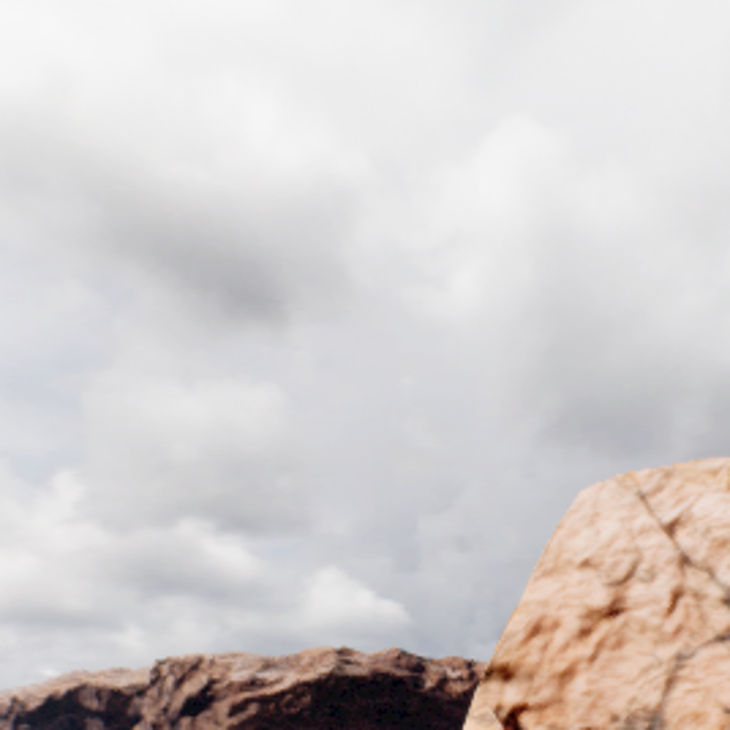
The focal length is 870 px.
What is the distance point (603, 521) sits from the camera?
2770 inches

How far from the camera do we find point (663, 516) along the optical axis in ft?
223

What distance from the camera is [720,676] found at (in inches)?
2176

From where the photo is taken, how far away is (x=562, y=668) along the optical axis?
203 ft

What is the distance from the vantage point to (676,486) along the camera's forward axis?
70.3 m
